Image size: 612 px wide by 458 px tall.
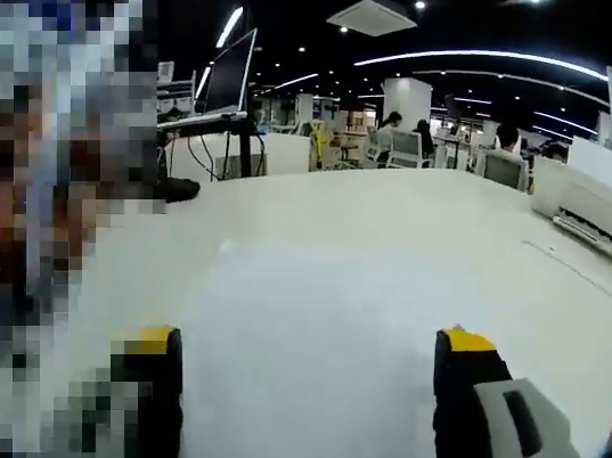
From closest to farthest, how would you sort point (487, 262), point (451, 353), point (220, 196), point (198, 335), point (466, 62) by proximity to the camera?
point (451, 353) → point (198, 335) → point (487, 262) → point (220, 196) → point (466, 62)

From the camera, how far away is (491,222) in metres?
0.322

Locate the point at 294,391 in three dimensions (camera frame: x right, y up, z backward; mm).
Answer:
(-6, -83, -103)

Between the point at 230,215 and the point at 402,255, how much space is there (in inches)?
8.59

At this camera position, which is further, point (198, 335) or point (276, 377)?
point (198, 335)

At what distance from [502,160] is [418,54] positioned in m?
3.204

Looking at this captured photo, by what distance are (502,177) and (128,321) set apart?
244.3 centimetres

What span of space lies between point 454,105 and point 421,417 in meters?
3.764

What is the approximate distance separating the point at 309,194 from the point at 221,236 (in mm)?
191

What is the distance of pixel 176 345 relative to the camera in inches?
3.23

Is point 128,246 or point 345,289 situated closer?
point 345,289

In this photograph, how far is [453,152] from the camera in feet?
9.730

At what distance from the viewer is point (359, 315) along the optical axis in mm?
156

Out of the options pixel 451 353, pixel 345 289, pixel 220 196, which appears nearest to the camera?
pixel 451 353

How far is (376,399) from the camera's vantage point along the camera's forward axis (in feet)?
0.316

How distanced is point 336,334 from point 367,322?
24 millimetres

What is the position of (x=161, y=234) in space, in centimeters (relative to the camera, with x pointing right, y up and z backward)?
(-17.6, -0.7, -25.4)

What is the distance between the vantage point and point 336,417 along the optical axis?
88mm

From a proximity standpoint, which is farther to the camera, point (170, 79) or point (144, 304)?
point (170, 79)

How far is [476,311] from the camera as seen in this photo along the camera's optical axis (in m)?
0.147

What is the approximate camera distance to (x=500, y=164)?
1.544 metres

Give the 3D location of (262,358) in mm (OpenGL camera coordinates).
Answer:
(-25, -74, -122)

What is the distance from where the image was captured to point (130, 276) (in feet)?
0.574
